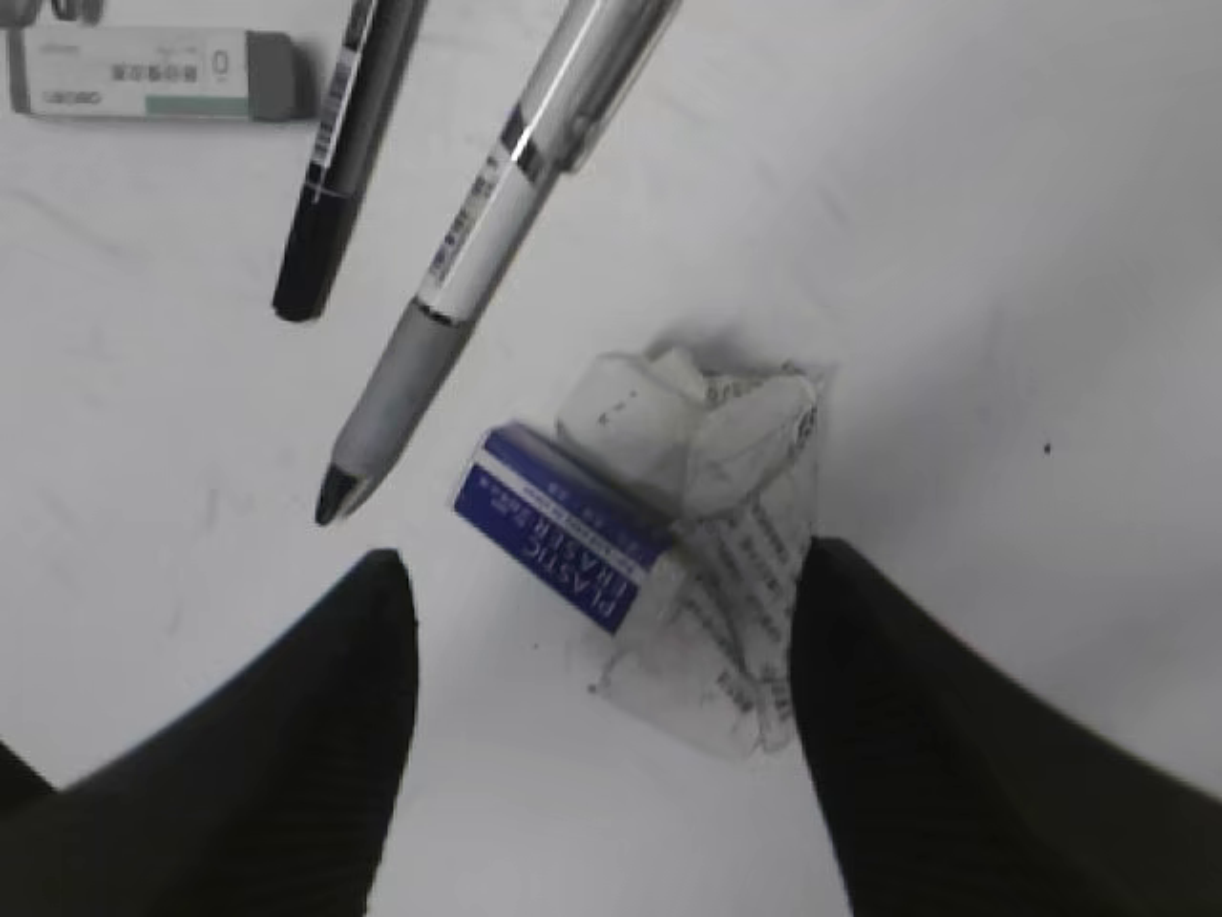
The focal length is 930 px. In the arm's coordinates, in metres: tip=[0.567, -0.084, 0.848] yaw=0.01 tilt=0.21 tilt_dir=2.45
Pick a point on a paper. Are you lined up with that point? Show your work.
Paper: pixel (736, 497)
Where the gripper would land: (654, 453)
Gap right in the image: about 0.016 m
Gap up in the image: about -0.001 m
Image right, in the arm's axes = (cos(yaw), sin(yaw)) = (cos(0.01), sin(0.01)) = (1.000, 0.010)
Image up, in the arm's axes = (-sin(yaw), cos(yaw)) = (-0.010, 1.000)
Move = gap right * image right + gap up * image up = 0.016 * (1.000, 0.010) + (-0.001) * (-0.010, 1.000) = (0.016, -0.001) m
Target = tip + move = (0.567, -0.084) + (0.016, -0.001) = (0.583, -0.085) m
Length of the move = sqrt(0.016^2 + (-0.001)^2) = 0.016 m
Lined up (within 0.02 m)? 0.016 < 0.02, so yes
